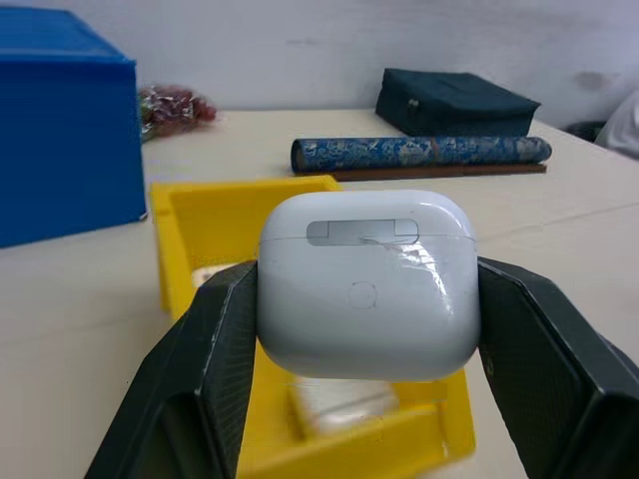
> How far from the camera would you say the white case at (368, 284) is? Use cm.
In camera coordinates, the white case at (368, 284) has a depth of 8.8 centimeters.
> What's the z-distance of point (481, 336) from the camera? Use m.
The range from the camera to point (481, 336) is 0.091 meters.
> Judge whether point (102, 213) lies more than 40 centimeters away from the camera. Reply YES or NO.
NO
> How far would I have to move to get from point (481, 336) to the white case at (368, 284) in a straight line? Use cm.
Point (481, 336) and the white case at (368, 284) are 2.9 centimeters apart.
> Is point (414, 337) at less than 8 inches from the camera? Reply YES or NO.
YES
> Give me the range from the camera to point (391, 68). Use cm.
The range from the camera to point (391, 68) is 76.8 centimeters.
